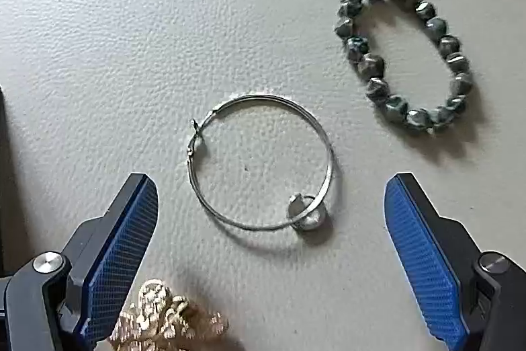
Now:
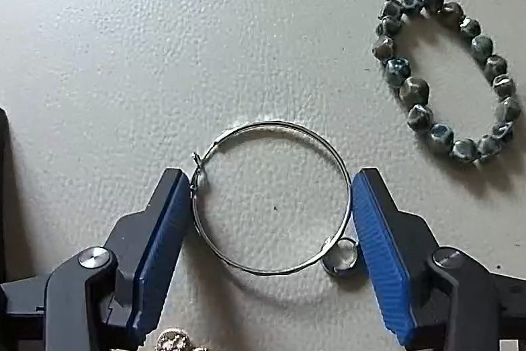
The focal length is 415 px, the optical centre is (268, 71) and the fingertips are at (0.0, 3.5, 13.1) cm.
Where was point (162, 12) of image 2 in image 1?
out of view
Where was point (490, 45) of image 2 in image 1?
[444, 26]
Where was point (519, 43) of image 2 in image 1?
[477, 25]
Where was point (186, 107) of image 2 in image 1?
[166, 79]
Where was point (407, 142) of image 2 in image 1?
[365, 111]
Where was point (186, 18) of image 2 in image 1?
[167, 2]
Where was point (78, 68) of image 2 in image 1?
[69, 46]
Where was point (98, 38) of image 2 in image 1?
[87, 20]
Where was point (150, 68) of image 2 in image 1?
[134, 45]
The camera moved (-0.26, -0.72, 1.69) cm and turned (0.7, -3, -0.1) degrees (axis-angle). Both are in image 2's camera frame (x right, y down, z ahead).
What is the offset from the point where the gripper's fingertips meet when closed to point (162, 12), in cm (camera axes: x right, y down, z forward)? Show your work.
Same point in image 1: out of view, so can't triangulate
Depth by eye ≈ 15.8 cm
Right of the camera = (x − centre x) × depth ÷ focal length = (162 − 268) × 15.8 ÷ 415 = -4.0 cm
Down from the camera = (y − centre y) × depth ÷ focal length = (12 − 71) × 15.8 ÷ 415 = -2.2 cm
From the fingertips = (right, down, depth) − fingertips = (-4.0, -2.2, 15.8) − (0.0, 3.5, 13.1) = (-4.0, -5.7, 2.7) cm
Between the fingers? no
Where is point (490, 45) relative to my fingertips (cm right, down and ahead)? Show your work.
Same point in image 1: (444, 26)
Lens distortion: too large to triangulate
Depth by eye ≈ 14.7 cm
Right of the camera ≈ 8.8 cm
Down from the camera ≈ -1.0 cm
From the fingertips = (right, down, depth) − fingertips = (8.8, -1.0, 14.7) − (0.0, 3.5, 13.1) = (8.8, -4.5, 1.6) cm
Between the fingers? no
